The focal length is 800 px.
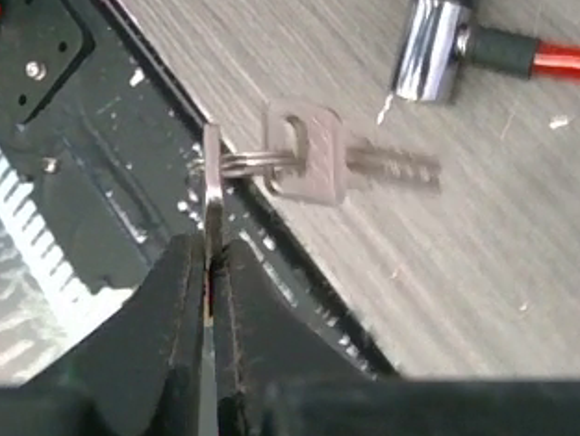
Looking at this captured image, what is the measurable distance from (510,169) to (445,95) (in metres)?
0.038

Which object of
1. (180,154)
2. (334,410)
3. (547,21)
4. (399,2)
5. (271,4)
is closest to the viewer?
(334,410)

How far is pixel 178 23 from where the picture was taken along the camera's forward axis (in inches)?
15.47

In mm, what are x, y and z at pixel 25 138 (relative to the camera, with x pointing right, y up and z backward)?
(-149, 45, -439)

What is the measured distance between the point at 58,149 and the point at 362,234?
179 millimetres

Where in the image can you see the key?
[312,158]

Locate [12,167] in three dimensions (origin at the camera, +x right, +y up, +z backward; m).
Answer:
(-0.159, 0.028, -0.445)

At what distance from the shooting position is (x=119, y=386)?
0.079m

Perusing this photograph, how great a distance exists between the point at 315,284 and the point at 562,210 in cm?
11.0

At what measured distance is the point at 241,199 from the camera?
380 millimetres

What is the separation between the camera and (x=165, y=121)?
1.302ft

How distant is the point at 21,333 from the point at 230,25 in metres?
0.209

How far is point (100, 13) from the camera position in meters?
0.417

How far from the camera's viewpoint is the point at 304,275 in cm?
36.6

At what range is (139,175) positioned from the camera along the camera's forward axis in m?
0.404

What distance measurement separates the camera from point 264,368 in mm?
85

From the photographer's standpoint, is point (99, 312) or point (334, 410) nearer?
point (334, 410)
